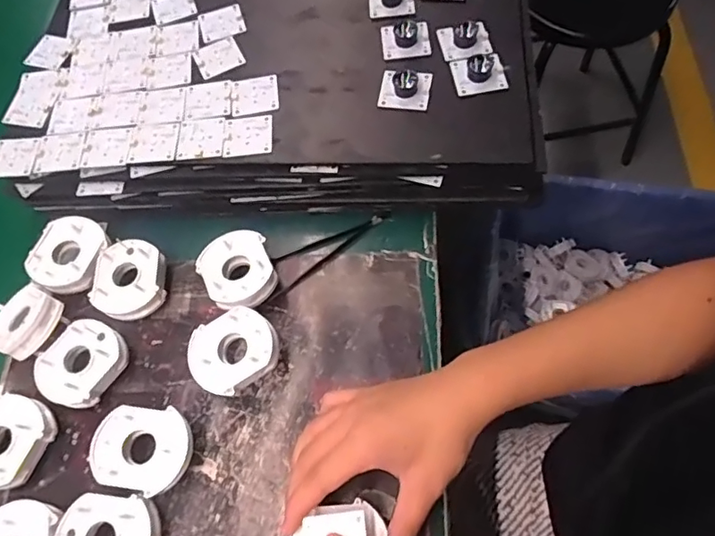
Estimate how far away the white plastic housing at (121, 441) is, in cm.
41.8
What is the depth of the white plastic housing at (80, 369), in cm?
45.5
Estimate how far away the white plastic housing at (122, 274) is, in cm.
48.1
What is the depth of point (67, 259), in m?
0.479
